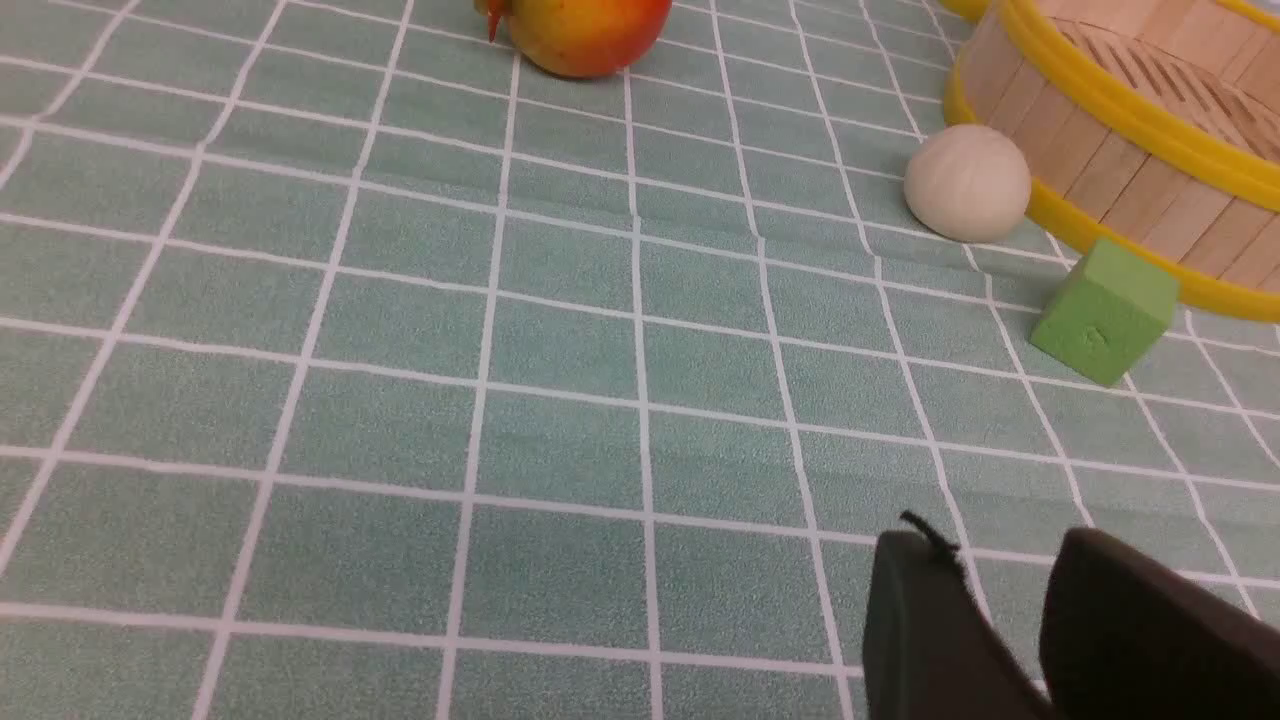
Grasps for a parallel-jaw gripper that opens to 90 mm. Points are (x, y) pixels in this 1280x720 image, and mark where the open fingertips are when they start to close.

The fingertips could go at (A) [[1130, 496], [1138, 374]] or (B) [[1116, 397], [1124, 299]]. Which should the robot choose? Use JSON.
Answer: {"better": "B", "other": "finger_hits_object"}

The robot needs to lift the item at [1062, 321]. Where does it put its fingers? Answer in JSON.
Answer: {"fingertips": [[1019, 288], [1158, 366]]}

